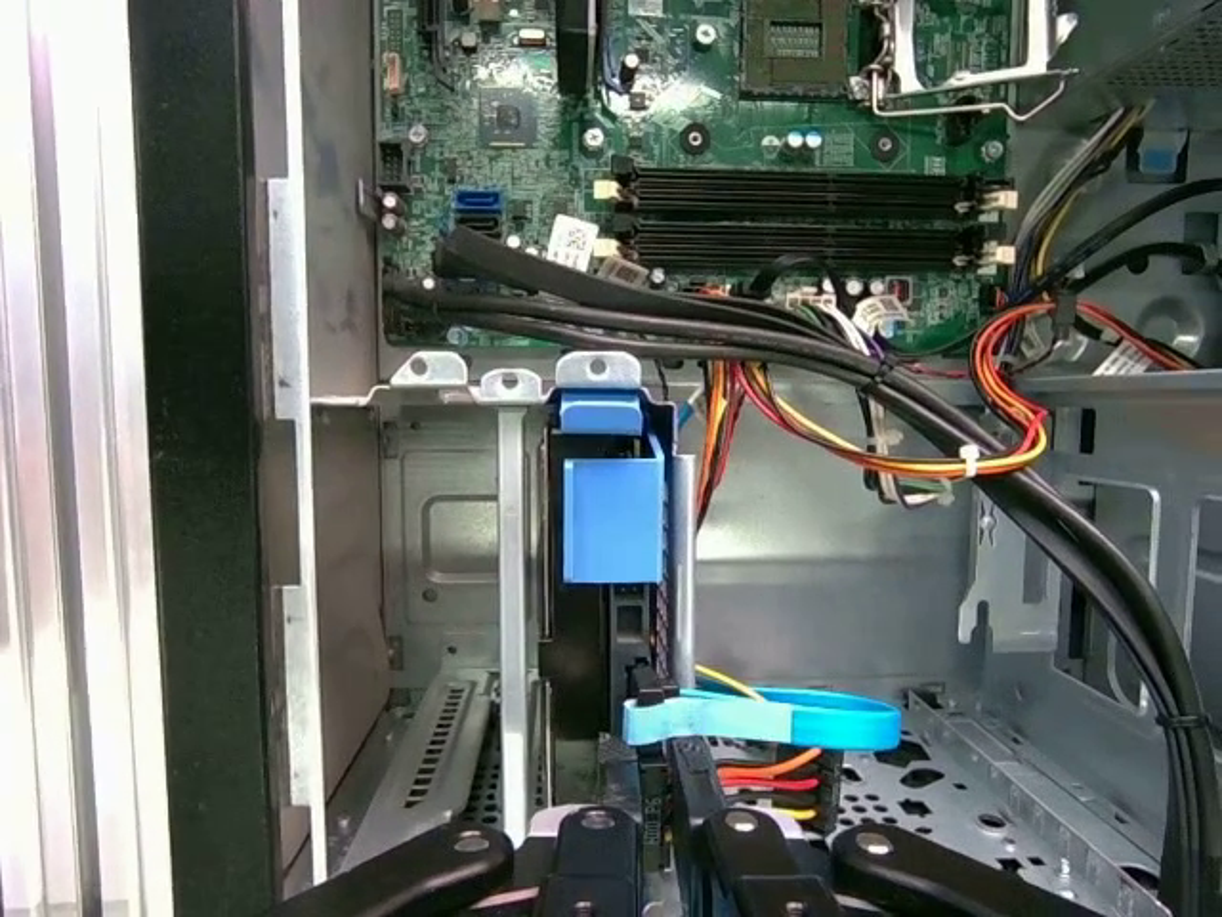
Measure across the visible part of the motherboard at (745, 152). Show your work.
True size ~ 23.0 cm
Opposite edges: (378, 98), (981, 187)
Apparent size = sqrt((981 - 378)**2 + (187 - 98)**2) = 610 px
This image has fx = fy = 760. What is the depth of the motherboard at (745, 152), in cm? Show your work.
Depth = focal length * true size / apparent size = 760 * 23.0 / 610 = 28.7 cm
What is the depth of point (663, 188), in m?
0.284
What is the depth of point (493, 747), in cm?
27.3
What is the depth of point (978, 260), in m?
0.289
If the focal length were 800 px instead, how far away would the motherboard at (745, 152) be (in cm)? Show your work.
Depth = focal length * true size / apparent size = 800 * 23.0 / 610 = 30.2 cm
